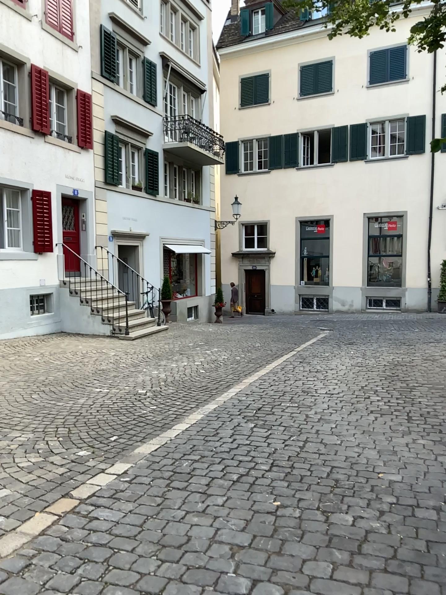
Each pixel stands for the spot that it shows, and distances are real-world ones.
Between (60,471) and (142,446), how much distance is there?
72cm

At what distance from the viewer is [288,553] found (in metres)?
2.38

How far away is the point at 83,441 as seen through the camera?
3.99m

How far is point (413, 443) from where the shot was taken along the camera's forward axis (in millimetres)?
3898

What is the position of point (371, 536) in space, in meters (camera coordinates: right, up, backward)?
(0.76, -1.24, -2.54)

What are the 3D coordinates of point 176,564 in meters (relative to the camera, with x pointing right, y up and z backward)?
(-0.22, -1.24, -2.29)

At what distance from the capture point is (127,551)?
2412 mm

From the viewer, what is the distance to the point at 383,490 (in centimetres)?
308

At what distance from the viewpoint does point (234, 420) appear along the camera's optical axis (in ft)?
15.0

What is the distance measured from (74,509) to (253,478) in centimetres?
114

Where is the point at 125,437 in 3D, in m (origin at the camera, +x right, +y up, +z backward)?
(-0.82, -1.18, -4.14)

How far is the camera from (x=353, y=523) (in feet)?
8.80

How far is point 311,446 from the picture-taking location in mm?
3891

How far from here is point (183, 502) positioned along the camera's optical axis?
2938 mm
